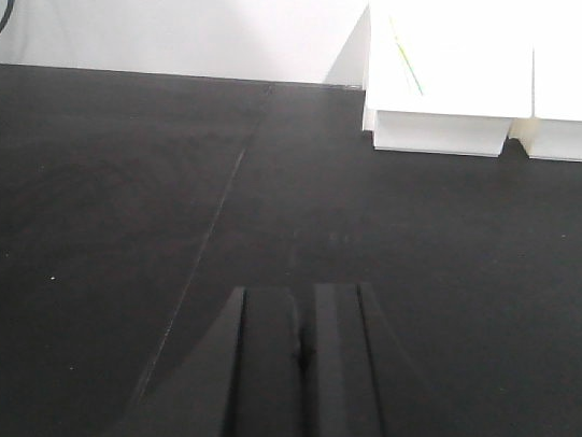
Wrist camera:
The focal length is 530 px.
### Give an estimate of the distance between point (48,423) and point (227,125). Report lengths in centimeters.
38.8 cm

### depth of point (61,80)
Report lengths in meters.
0.714 m

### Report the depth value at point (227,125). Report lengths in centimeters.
60.4 cm

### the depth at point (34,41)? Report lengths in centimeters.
74.5 cm

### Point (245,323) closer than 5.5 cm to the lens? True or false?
False

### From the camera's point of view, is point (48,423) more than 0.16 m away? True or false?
True

